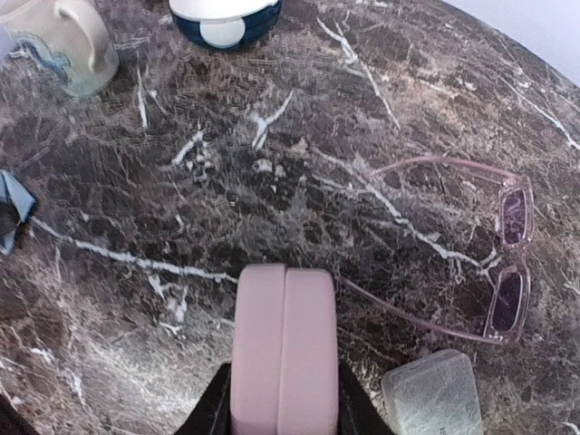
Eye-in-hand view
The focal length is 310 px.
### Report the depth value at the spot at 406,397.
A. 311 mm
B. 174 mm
B

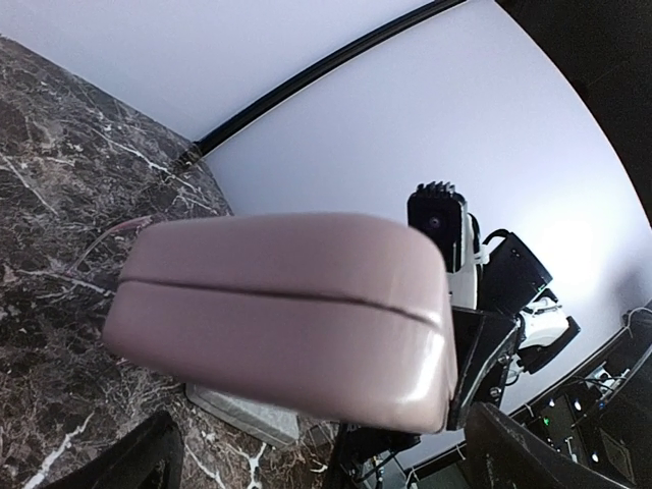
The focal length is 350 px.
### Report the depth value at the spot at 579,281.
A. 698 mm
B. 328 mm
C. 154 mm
A

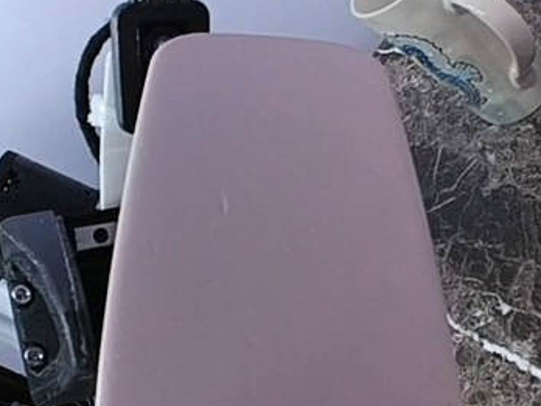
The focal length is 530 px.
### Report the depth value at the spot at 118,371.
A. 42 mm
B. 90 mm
B

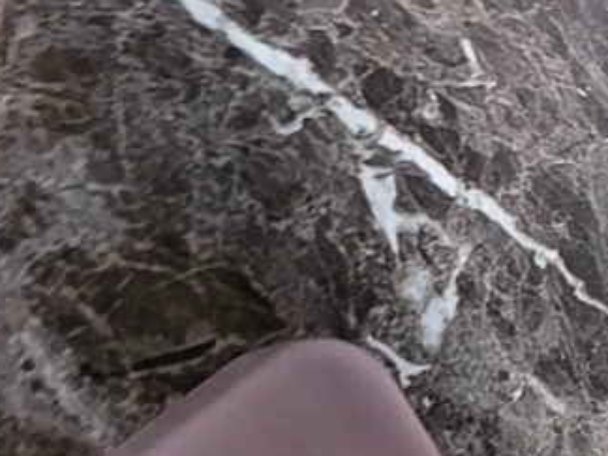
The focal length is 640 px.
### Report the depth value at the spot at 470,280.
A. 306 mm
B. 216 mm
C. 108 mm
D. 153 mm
D

